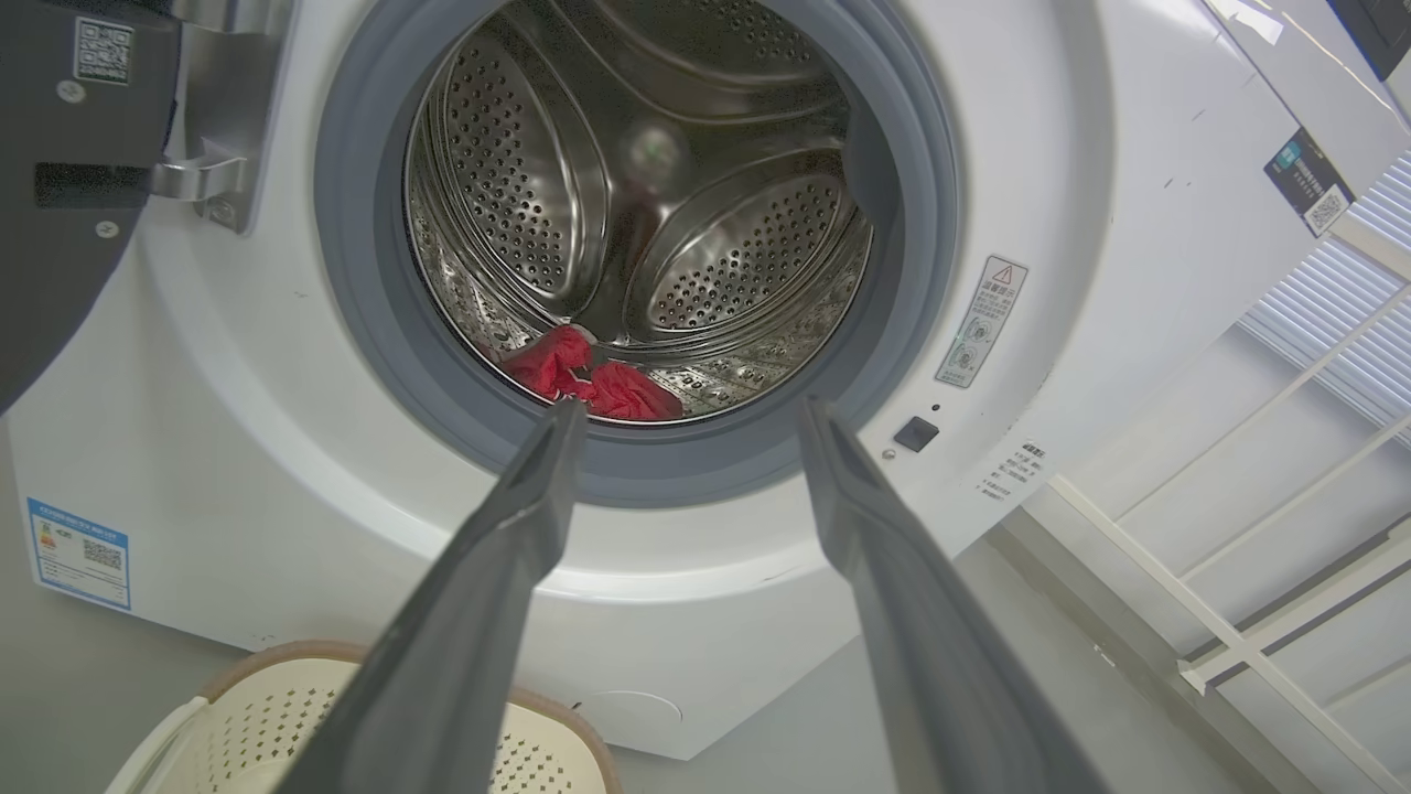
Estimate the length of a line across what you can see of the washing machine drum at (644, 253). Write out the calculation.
Physical size ≈ 33.4 cm
Edges: (325, 253), (949, 253)
Apparent size = 949 - 325 = 624 px
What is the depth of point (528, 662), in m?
0.455
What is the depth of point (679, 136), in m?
0.614
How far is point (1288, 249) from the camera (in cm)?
28.3
